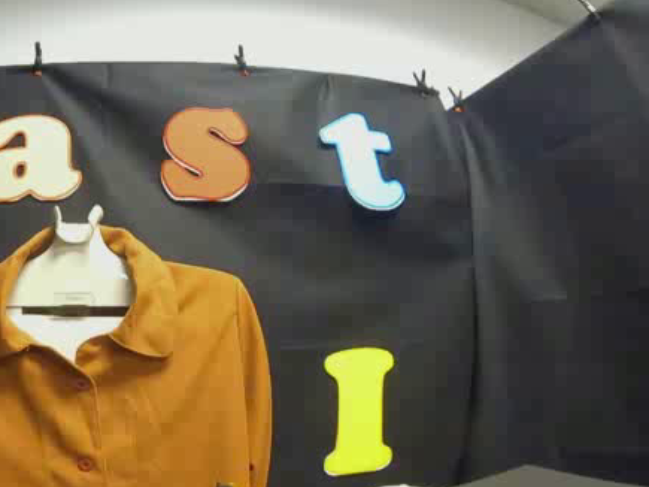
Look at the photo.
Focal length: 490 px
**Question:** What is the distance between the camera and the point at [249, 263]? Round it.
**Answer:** 101 cm

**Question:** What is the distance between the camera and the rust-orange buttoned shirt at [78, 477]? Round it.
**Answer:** 40 cm

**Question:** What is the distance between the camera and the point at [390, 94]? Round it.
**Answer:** 136 cm

